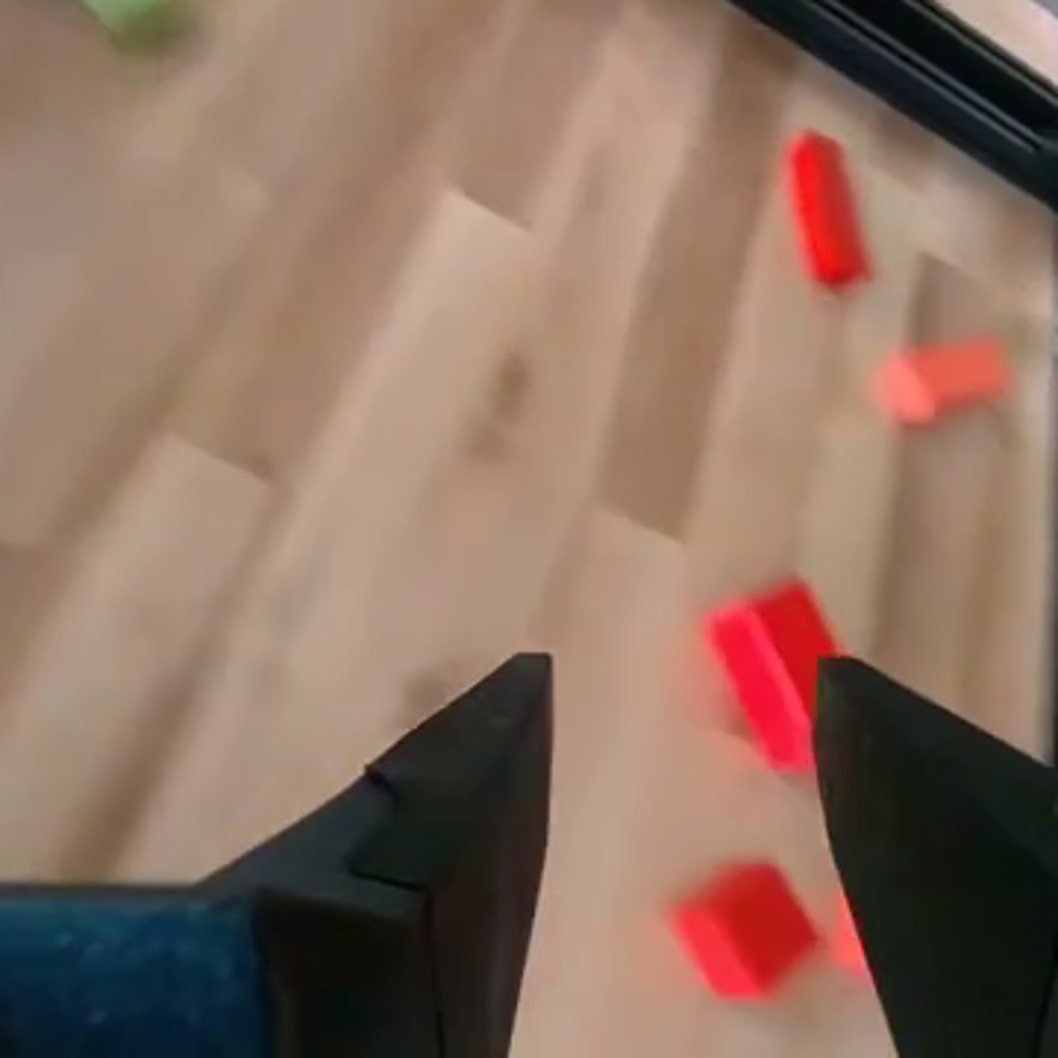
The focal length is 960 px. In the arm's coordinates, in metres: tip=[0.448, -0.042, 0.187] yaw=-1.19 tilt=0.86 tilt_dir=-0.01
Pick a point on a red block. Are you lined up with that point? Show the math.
Red block: pixel (745, 930)
Going straight down, the gripper lands at: (370, 865)
Offset right in the image ≈ 0.109 m
Offset up in the image ≈ -0.017 m
Image right, in the arm's axes = (cos(yaw), sin(yaw)) = (cos(-1.19), sin(-1.19)) = (0.372, -0.928)
Image up, in the arm's axes = (-sin(yaw), cos(yaw)) = (0.928, 0.372)
Move = offset right × image right + offset up × image up = 0.109 × (0.372, -0.928) + (-0.017) × (0.928, 0.372) = (0.025, -0.107) m
Goal = tip + move = (0.448, -0.042) + (0.025, -0.107) = (0.473, -0.149) m
Length of the move = √(0.025² + (-0.107)²) = 0.110 m
Lined up (within 0.02 m)? 0.110 ≥ 0.02, so no
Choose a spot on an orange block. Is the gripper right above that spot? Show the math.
Orange block: pixel (936, 380)
Going straight down, the gripper lands at: (370, 865)
Offset right in the image ≈ 0.227 m
Offset up in the image ≈ 0.216 m
Image right, in the arm's axes = (cos(yaw), sin(yaw)) = (cos(-1.19), sin(-1.19)) = (0.372, -0.928)
Image up, in the arm's axes = (-sin(yaw), cos(yaw)) = (0.928, 0.372)
Move = offset right × image right + offset up × image up = 0.227 × (0.372, -0.928) + 0.216 × (0.928, 0.372) = (0.285, -0.130) m
Goal = tip + move = (0.448, -0.042) + (0.285, -0.130) = (0.733, -0.172) m
Length of the move = √(0.285² + (-0.130)²) = 0.313 m
Lined up (within 0.02 m)? 0.313 ≥ 0.02, so no
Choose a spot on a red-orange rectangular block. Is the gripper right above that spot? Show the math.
Red-orange rectangular block: pixel (818, 166)
Going straight down, the gripper lands at: (370, 865)
Offset right in the image ≈ 0.173 m
Offset up in the image ≈ 0.321 m
Image right, in the arm's axes = (cos(yaw), sin(yaw)) = (cos(-1.19), sin(-1.19)) = (0.372, -0.928)
Image up, in the arm's axes = (-sin(yaw), cos(yaw)) = (0.928, 0.372)
Move = offset right × image right + offset up × image up = 0.173 × (0.372, -0.928) + 0.321 × (0.928, 0.372) = (0.362, -0.041) m
Goal = tip + move = (0.448, -0.042) + (0.362, -0.041) = (0.810, -0.083) m
Length of the move = √(0.362² + (-0.041)²) = 0.364 m
Lined up (within 0.02 m)? 0.364 ≥ 0.02, so no
